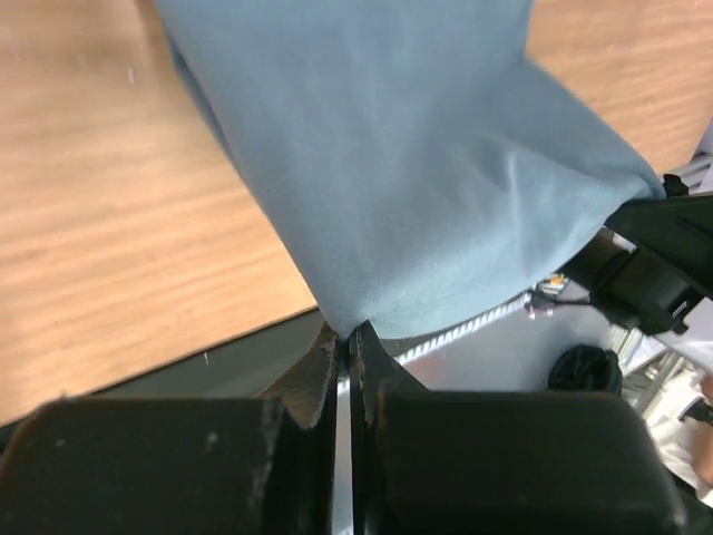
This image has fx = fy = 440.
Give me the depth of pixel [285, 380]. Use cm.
9.0 centimeters

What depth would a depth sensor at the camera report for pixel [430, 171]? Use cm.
24.3 centimeters

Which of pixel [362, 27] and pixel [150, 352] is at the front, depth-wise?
pixel [362, 27]

